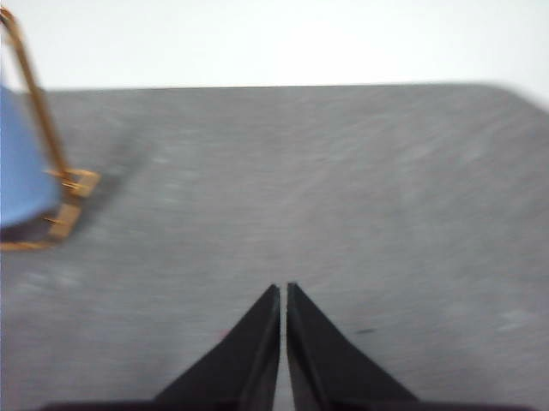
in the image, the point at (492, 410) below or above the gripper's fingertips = below
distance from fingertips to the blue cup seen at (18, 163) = 259 mm
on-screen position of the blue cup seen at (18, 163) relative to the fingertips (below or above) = above
